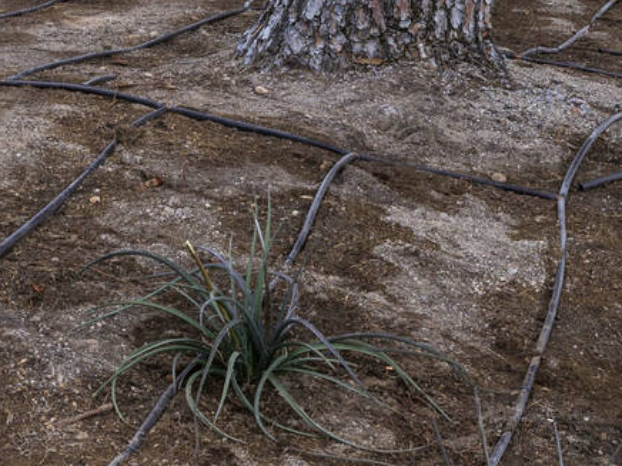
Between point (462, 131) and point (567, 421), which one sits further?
point (462, 131)

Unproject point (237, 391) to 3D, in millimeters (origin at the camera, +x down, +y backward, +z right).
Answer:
(350, -3070, -163)

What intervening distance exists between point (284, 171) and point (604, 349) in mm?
1222

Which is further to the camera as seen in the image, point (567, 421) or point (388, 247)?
point (388, 247)

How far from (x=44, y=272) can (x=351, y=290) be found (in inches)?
31.7

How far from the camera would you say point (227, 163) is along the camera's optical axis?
4374 millimetres

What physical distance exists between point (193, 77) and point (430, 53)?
905 mm

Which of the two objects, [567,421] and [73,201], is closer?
[567,421]

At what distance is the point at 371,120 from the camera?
483 centimetres

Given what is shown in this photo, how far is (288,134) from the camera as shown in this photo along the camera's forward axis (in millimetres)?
4573

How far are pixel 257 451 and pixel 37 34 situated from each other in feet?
11.4

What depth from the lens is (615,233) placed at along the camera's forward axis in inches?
171

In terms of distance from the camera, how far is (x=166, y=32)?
6.02 meters

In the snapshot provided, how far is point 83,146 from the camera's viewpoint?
4.40 m

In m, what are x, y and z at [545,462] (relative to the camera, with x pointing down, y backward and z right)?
(0.50, -3.04, 0.51)

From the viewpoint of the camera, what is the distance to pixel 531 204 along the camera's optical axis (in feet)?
14.6

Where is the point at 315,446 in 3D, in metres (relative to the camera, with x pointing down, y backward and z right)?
(0.46, -2.99, 0.01)

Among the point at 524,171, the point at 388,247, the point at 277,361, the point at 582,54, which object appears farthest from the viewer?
the point at 582,54

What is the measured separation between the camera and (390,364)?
10.5ft

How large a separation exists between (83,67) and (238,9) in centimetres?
128

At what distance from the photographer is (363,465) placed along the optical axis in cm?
295

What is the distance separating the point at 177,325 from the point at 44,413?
19.9 inches

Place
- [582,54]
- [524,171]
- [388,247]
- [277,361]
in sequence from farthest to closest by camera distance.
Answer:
[582,54], [524,171], [388,247], [277,361]
